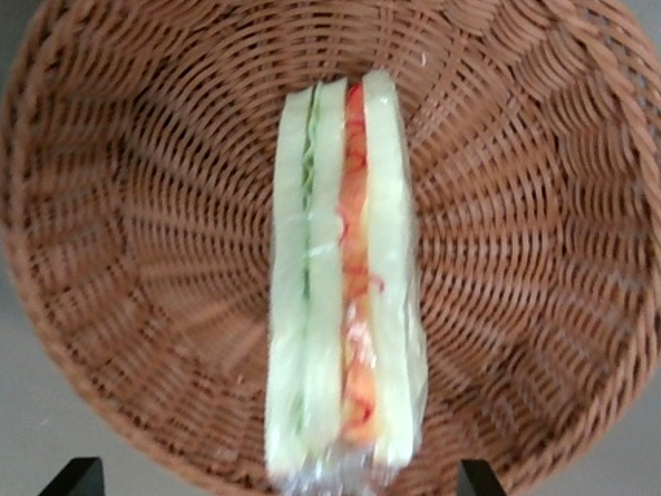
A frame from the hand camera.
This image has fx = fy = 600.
Prompt: Distance, please: fingertips to the basket at 110,82. A rough figure will do.
Response: Approximately 189 millimeters.

